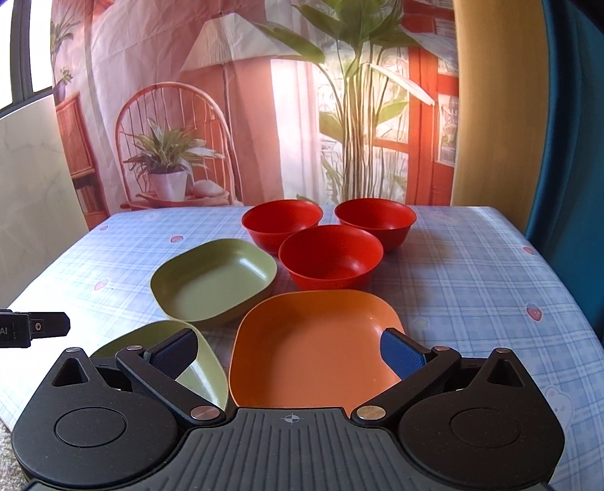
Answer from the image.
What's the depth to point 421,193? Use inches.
21.5 in

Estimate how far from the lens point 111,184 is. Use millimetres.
782 mm

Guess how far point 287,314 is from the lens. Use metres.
0.281 m

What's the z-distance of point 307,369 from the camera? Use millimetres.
237 mm

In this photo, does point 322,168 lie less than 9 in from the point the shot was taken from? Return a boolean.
false

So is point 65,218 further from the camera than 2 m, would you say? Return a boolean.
false

